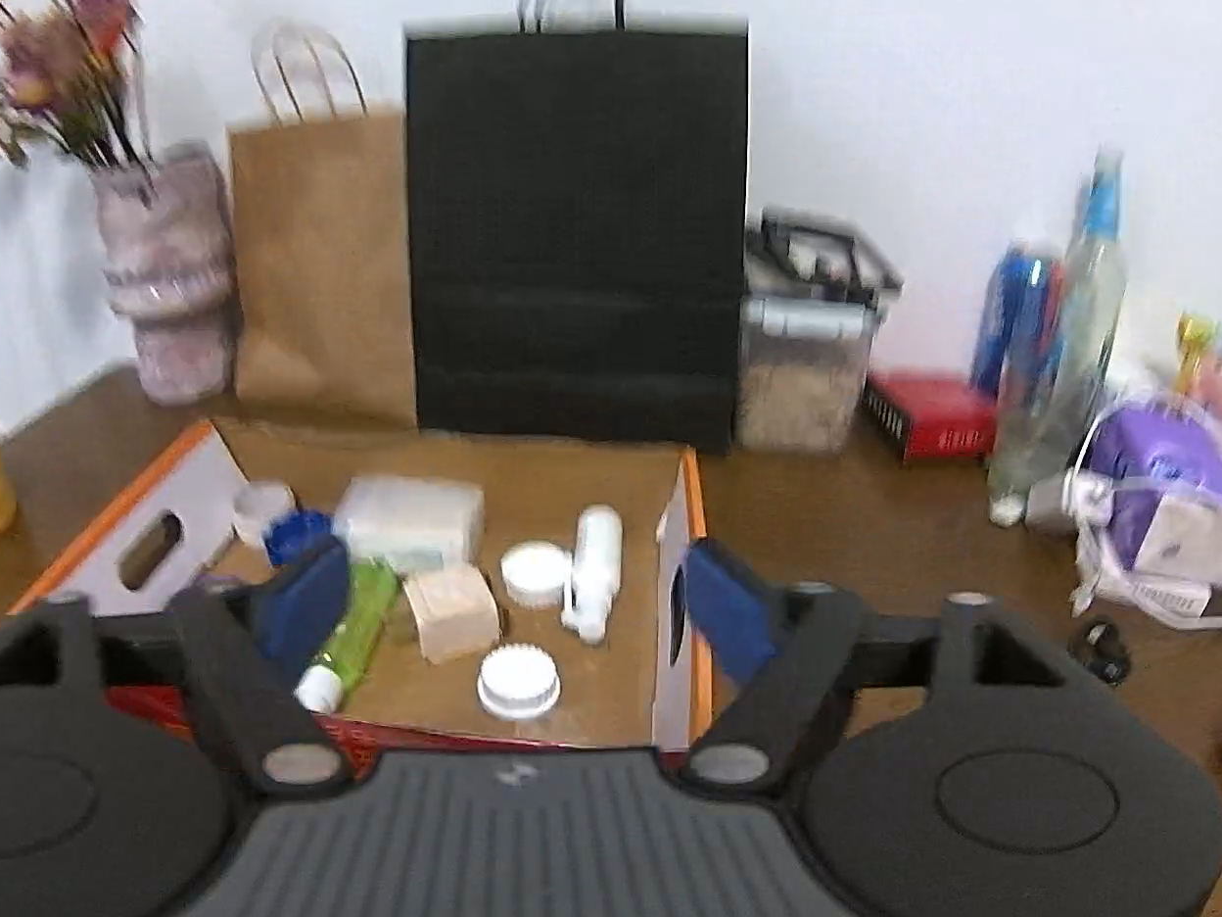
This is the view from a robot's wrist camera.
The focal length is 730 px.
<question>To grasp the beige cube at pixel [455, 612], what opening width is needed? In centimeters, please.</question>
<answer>4.4 centimeters</answer>
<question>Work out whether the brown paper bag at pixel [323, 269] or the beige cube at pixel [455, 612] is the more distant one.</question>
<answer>the brown paper bag</answer>
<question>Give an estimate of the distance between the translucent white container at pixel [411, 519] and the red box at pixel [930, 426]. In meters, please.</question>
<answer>0.406 meters</answer>
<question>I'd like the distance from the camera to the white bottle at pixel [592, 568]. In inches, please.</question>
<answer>16.0 inches</answer>
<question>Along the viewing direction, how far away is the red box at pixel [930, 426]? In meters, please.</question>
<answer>0.518 meters</answer>
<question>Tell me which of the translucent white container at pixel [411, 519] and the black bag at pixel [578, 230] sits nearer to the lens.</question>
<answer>the translucent white container</answer>
